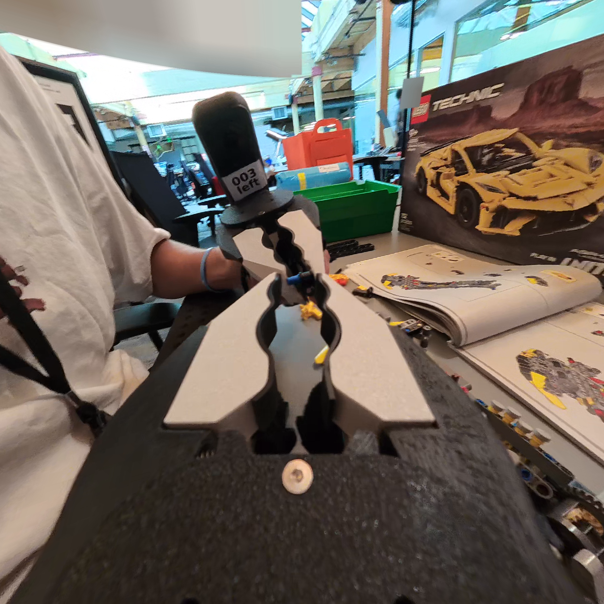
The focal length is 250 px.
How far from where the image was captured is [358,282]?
16.39 inches

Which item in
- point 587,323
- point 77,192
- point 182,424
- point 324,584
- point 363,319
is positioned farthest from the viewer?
point 77,192

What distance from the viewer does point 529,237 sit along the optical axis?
0.375 m

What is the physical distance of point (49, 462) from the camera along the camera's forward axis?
18.8 cm

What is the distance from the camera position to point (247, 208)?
24.0 centimetres

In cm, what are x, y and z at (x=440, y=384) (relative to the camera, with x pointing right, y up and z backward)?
(4.0, -2.4, -7.2)

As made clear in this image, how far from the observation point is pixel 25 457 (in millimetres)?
173

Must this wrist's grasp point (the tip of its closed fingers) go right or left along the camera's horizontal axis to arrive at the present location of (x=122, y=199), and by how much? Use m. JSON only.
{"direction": "left", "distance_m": 0.257}

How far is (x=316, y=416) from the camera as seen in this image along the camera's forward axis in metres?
0.220

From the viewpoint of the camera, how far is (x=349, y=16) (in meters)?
4.703

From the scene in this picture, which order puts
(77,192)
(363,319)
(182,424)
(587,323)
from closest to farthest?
1. (182,424)
2. (363,319)
3. (587,323)
4. (77,192)

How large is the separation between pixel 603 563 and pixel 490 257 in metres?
0.414

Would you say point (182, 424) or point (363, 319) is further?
point (363, 319)

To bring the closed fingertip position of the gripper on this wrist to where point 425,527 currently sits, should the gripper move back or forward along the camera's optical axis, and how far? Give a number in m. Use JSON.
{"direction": "back", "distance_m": 0.109}

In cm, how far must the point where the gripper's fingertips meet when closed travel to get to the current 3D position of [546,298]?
28.9

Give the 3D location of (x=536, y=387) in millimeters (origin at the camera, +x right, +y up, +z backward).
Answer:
(196, -72, -212)

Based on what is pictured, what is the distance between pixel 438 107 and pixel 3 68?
56.9 cm

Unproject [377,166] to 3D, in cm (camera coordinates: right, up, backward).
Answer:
(47.8, 85.6, -160.1)

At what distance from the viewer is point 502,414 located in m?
0.167

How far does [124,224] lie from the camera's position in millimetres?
367

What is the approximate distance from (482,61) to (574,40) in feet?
4.499

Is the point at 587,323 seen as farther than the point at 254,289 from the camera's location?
Yes

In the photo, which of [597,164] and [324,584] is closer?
[324,584]

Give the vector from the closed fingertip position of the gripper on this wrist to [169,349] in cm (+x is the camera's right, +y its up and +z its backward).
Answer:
(-15.5, -7.1, -14.5)

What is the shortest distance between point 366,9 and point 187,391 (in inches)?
287.92

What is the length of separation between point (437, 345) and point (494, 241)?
27.2 cm

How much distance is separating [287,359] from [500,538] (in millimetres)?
250
